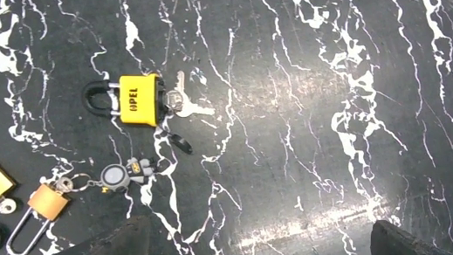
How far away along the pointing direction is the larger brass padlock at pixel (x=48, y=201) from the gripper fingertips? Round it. ~5in
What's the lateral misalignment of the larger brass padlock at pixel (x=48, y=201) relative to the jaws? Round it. left 8in
